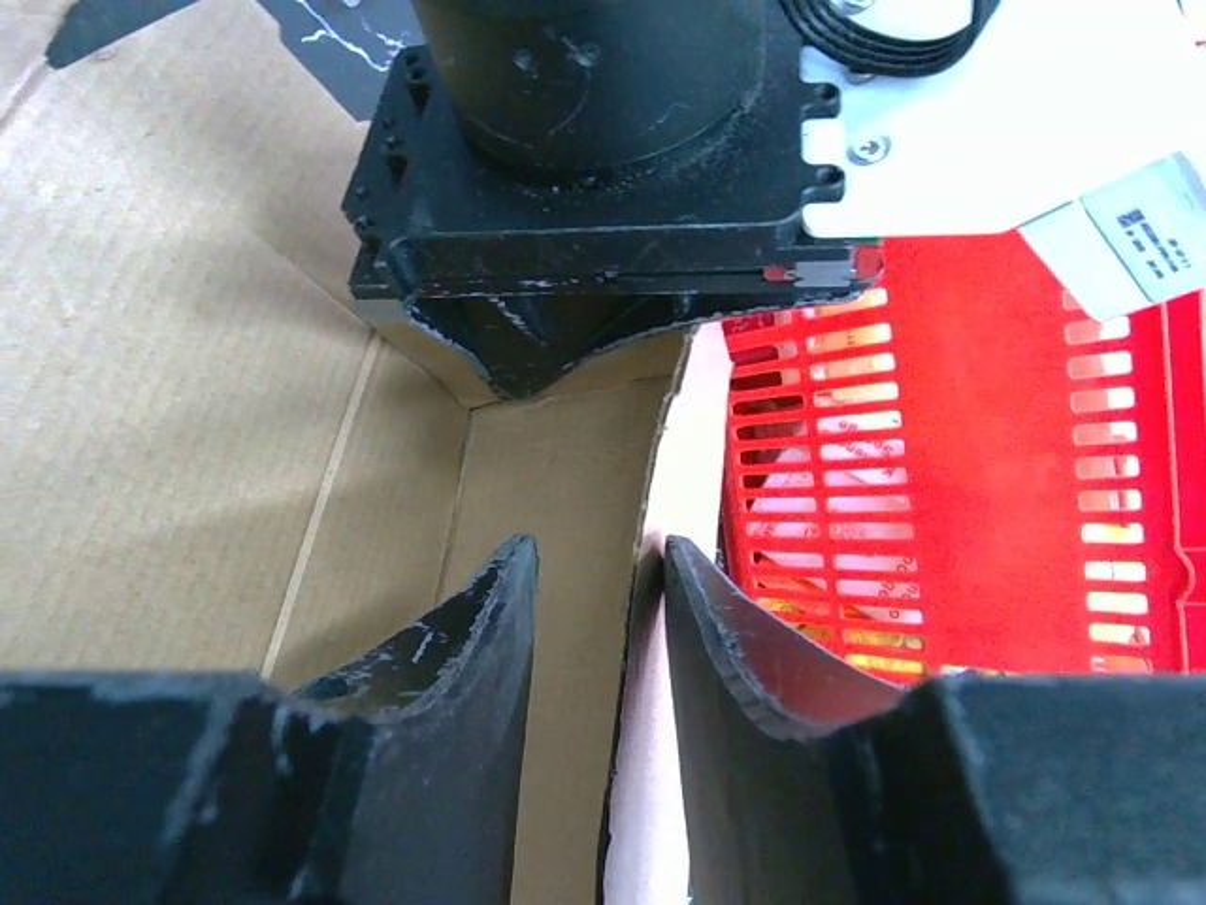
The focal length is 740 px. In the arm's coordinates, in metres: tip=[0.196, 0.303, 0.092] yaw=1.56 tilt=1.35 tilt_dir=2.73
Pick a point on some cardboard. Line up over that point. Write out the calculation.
Cardboard: pixel (249, 481)
Where the gripper would land: (322, 577)
Gap right in the picture ≈ -0.024 m
Gap up in the picture ≈ 0.021 m
Picture right, in the arm's axes = (cos(yaw), sin(yaw)) = (cos(1.56), sin(1.56)) = (0.011, 1.000)
Picture up, in the arm's axes = (-sin(yaw), cos(yaw)) = (-1.000, 0.011)
Move = gap right × picture right + gap up × picture up = -0.024 × (0.011, 1.000) + 0.021 × (-1.000, 0.011) = (-0.021, -0.024) m
Goal = tip + move = (0.196, 0.303) + (-0.021, -0.024) = (0.175, 0.279) m
Distance to move = √((-0.021)² + (-0.024)²) = 0.032 m
Already lined up (within 0.02 m)? 0.032 ≥ 0.02, so no
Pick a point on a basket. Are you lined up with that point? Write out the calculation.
Basket: pixel (965, 476)
Where the gripper would land: (322, 577)
Gap right in the picture ≈ 0.268 m
Gap up in the picture ≈ 0.063 m
Picture right, in the arm's axes = (cos(yaw), sin(yaw)) = (cos(1.56), sin(1.56)) = (0.011, 1.000)
Picture up, in the arm's axes = (-sin(yaw), cos(yaw)) = (-1.000, 0.011)
Move = gap right × picture right + gap up × picture up = 0.268 × (0.011, 1.000) + 0.063 × (-1.000, 0.011) = (-0.060, 0.269) m
Goal = tip + move = (0.196, 0.303) + (-0.060, 0.269) = (0.136, 0.572) m
Distance to move = √((-0.060)² + 0.269²) = 0.276 m
Lined up (within 0.02 m)? 0.276 ≥ 0.02, so no
